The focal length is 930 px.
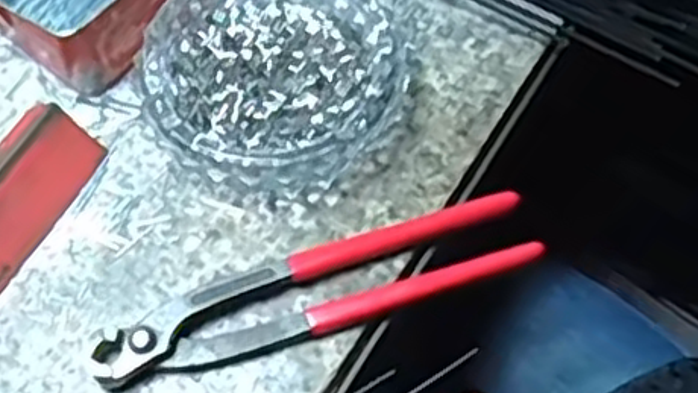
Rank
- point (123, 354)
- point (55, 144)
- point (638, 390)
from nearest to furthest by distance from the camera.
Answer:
point (123, 354) < point (55, 144) < point (638, 390)

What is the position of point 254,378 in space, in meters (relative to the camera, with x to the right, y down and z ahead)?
(-0.040, 0.078, 0.392)

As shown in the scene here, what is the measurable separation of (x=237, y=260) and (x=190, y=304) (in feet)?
0.115

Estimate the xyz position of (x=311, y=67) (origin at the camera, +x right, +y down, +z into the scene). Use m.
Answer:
(-0.018, -0.062, 0.455)

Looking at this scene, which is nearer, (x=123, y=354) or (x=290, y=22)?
(x=123, y=354)

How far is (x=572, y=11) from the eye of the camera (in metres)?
0.478

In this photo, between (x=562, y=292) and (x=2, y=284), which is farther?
(x=562, y=292)

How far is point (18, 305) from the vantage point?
40.9 cm

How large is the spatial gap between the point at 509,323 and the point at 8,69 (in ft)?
1.042

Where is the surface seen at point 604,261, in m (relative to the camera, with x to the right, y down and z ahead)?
(0.346, 0.090, 1.297)

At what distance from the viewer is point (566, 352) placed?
0.542 m

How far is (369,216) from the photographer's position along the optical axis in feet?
1.412

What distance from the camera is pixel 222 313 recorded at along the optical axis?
1.321 feet

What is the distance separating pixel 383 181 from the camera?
43.8cm

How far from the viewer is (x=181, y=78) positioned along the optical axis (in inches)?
17.56

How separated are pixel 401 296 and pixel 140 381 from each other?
0.118 metres

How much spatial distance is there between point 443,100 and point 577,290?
7.10 inches

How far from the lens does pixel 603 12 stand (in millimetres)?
475

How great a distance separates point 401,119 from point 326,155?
0.180ft

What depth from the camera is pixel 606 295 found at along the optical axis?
583 millimetres

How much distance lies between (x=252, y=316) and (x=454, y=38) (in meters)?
0.177

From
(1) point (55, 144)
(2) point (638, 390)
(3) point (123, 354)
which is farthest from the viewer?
(2) point (638, 390)

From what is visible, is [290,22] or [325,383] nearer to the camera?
[325,383]
